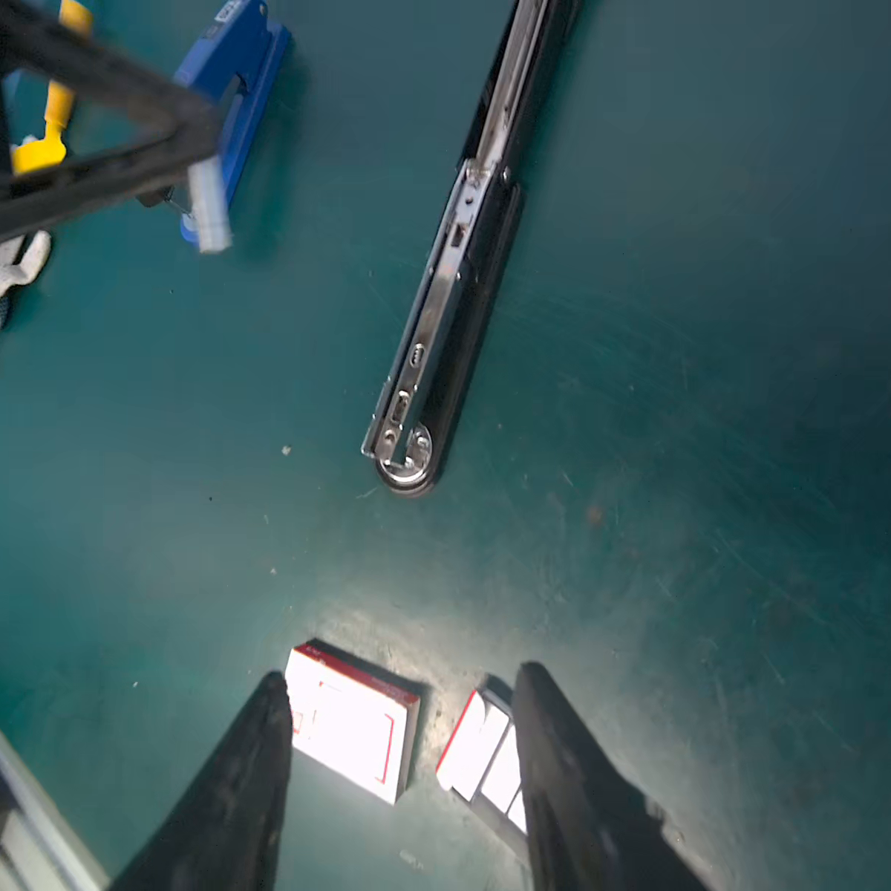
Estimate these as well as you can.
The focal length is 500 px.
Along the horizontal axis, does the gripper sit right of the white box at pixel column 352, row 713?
yes
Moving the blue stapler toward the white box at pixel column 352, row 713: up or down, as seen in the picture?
down
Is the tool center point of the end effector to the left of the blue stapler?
no
